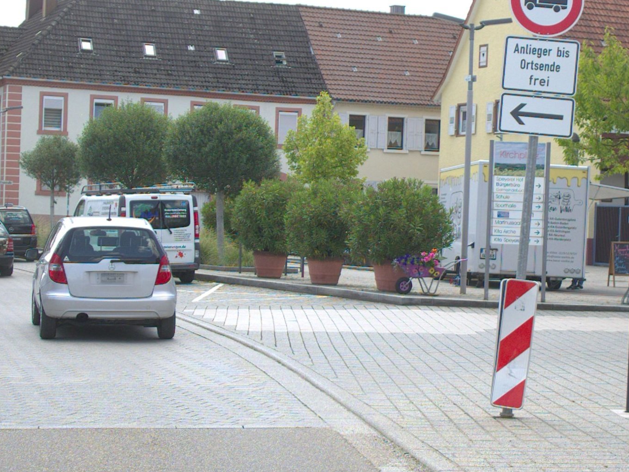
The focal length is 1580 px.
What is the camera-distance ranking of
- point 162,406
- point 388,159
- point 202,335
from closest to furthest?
point 162,406 < point 202,335 < point 388,159

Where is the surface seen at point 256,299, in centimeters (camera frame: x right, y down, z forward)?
(-104, 115, 2869)

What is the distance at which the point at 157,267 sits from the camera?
20.0 m

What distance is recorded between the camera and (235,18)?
7505 cm

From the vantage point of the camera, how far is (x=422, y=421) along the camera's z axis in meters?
12.3

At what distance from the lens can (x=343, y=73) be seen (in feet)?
244

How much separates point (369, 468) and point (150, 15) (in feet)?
215

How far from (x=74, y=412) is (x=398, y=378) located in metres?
4.07

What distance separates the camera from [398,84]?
75054 millimetres

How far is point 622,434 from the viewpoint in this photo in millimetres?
11684

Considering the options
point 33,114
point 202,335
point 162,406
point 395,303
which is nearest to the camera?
point 162,406

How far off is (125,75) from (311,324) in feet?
161

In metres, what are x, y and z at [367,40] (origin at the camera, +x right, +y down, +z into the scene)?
(2.58, -9.40, 76.81)

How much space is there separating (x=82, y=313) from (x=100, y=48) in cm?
5285

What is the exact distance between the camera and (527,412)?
40.8ft

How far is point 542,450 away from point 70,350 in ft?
31.2

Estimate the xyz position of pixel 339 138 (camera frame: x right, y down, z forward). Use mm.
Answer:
(961, -3665, 60101)

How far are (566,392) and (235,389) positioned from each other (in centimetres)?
311

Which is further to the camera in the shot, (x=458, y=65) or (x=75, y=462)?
(x=458, y=65)

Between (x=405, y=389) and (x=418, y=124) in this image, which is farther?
(x=418, y=124)

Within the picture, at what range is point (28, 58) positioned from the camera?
7224 centimetres

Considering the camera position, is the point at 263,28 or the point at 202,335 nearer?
the point at 202,335

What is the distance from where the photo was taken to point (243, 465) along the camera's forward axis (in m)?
9.91
